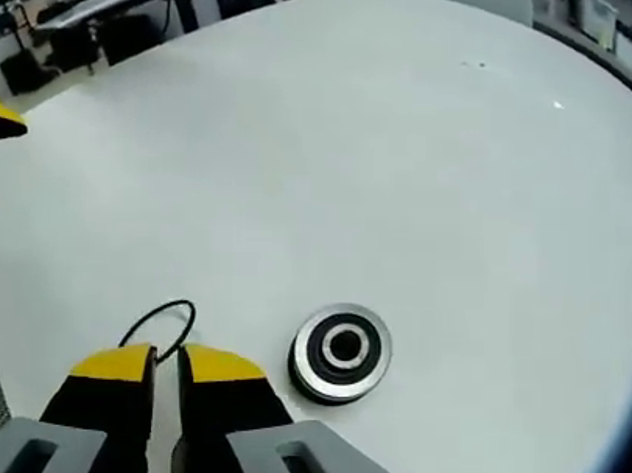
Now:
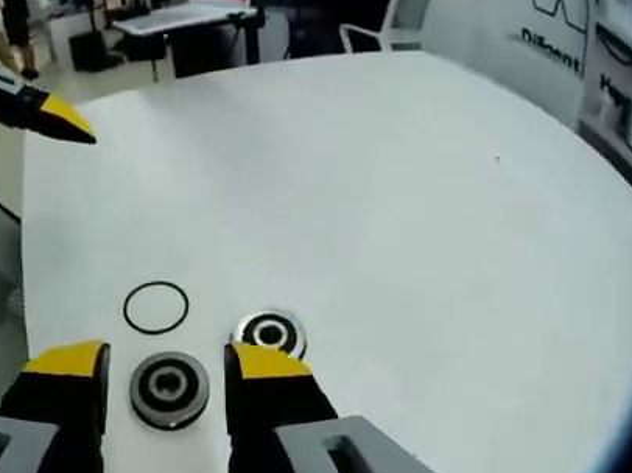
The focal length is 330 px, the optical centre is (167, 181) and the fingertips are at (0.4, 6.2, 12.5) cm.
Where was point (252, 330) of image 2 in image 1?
[318, 343]
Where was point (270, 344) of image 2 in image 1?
[344, 358]
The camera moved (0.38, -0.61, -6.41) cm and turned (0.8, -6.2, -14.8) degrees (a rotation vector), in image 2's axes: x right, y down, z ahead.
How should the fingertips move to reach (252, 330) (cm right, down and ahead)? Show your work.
In image 1: (318, 343)
Lens distortion: too large to triangulate
Depth ≈ 16.9 cm
Right of the camera ≈ 4.8 cm
Down from the camera ≈ 8.5 cm
From the fingertips = (right, down, depth) - fingertips = (4.8, 8.5, 16.9) - (0.4, 6.2, 12.5) = (4.4, 2.3, 4.4) cm
Is that point where the fingertips would close? no
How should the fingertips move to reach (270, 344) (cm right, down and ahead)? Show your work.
In image 1: (344, 358)
Lens distortion: too large to triangulate
Depth ≈ 15.9 cm
Right of the camera ≈ 5.6 cm
Down from the camera ≈ 9.0 cm
From the fingertips = (right, down, depth) - fingertips = (5.6, 9.0, 15.9) - (0.4, 6.2, 12.5) = (5.2, 2.8, 3.4) cm
Is that point where the fingertips would close? no
